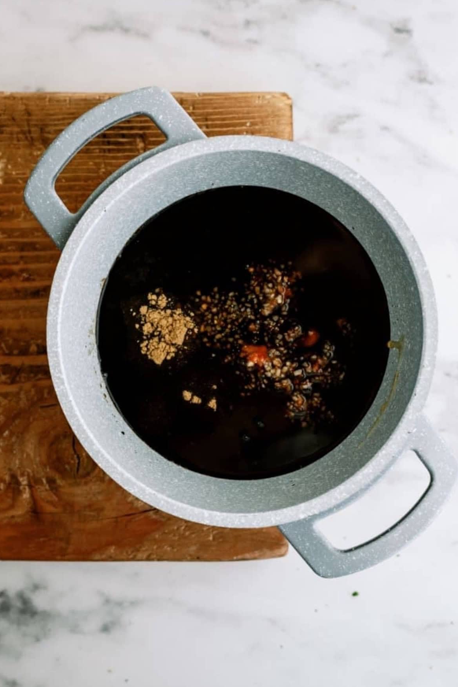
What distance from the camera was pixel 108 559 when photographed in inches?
28.1

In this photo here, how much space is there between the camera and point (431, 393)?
32.2 inches

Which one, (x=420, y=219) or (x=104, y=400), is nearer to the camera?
(x=104, y=400)

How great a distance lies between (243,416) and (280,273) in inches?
6.2

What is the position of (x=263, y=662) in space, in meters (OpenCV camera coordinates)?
(0.05, 0.43, 0.84)

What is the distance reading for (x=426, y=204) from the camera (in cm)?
81

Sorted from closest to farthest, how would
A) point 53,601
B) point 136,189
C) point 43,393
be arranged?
point 136,189
point 43,393
point 53,601

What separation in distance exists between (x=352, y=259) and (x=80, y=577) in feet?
1.75

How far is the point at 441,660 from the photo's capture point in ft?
2.77

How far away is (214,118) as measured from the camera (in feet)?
2.24

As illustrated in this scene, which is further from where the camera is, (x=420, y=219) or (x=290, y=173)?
(x=420, y=219)

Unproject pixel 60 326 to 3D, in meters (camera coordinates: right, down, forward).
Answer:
(-0.15, -0.01, 0.56)

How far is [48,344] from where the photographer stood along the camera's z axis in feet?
1.82

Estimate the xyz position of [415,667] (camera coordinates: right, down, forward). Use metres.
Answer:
(0.25, 0.44, 0.85)

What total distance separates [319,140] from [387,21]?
0.18 m

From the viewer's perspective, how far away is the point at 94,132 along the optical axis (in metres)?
0.55

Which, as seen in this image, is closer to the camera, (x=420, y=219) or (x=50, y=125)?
(x=50, y=125)

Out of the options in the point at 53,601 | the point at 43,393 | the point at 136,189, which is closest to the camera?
the point at 136,189

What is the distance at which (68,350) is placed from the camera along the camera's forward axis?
0.58m

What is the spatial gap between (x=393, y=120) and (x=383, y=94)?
4 centimetres

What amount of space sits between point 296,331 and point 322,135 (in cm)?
30

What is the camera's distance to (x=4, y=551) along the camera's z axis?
2.35ft

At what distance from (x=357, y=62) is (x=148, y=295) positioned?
0.43 meters
